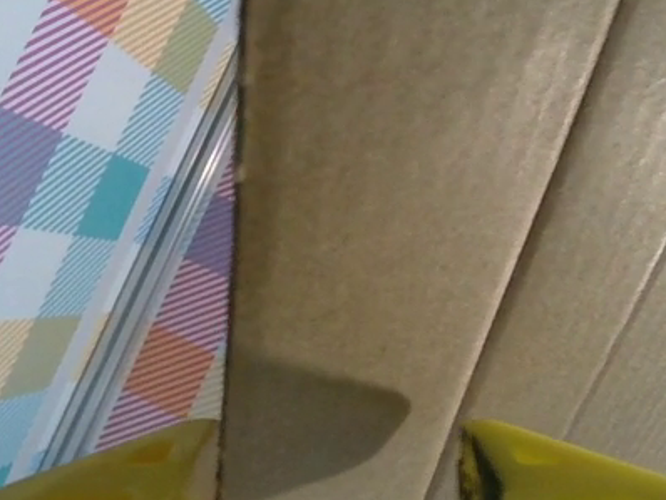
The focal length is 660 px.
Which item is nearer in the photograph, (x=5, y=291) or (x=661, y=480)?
(x=661, y=480)

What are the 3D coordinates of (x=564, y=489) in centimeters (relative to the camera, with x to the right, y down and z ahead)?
(2.5, 2.5, 7.2)

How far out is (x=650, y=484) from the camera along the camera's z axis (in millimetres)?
72

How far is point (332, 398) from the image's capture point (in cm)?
8.9

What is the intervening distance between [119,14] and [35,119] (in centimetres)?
11.6

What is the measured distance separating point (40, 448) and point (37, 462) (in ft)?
0.063

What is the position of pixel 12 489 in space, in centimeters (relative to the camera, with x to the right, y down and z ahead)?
(-3.5, 2.6, 7.2)

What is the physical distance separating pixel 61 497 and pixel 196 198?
739 mm

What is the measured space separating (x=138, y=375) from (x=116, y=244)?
0.582ft

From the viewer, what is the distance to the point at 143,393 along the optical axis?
0.803 m

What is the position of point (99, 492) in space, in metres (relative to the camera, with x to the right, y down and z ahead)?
(-0.025, 0.026, 0.073)

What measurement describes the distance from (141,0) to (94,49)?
0.066 metres

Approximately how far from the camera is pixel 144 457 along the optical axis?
0.080 metres

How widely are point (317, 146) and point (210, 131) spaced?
0.744m

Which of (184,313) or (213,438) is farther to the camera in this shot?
(184,313)

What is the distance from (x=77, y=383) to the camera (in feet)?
2.565

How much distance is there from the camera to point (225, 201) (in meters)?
0.803

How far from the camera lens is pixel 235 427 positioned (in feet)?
0.282

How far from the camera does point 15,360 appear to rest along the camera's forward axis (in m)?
0.635

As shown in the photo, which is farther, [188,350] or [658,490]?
[188,350]

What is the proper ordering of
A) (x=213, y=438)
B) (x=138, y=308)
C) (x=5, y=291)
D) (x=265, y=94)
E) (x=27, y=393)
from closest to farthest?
(x=265, y=94)
(x=213, y=438)
(x=5, y=291)
(x=27, y=393)
(x=138, y=308)

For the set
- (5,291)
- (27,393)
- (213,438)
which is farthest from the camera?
(27,393)

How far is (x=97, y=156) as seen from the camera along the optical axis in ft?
2.002
